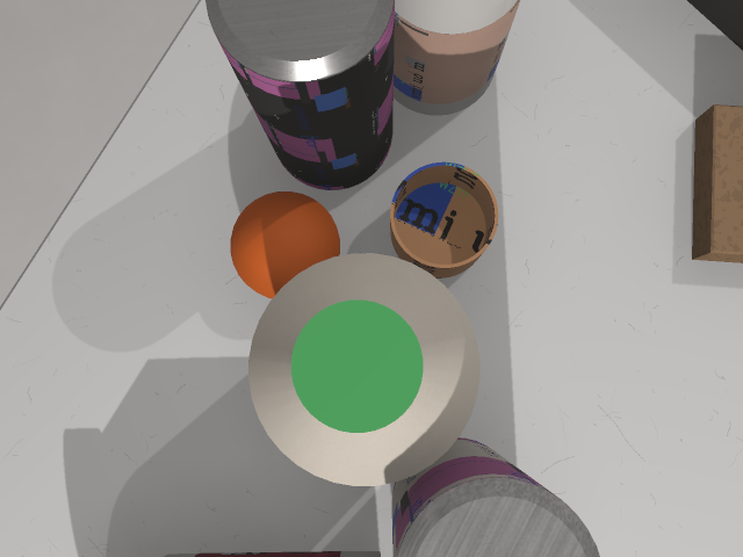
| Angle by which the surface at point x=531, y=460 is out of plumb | 90 deg |
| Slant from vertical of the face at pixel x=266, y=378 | 33 deg |
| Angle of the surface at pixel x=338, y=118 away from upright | 0 deg |
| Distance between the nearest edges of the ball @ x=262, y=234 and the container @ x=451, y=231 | 2 cm |
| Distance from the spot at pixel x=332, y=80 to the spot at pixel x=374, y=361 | 9 cm |
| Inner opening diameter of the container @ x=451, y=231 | 4 cm |
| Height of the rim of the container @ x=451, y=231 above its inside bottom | 3 cm |
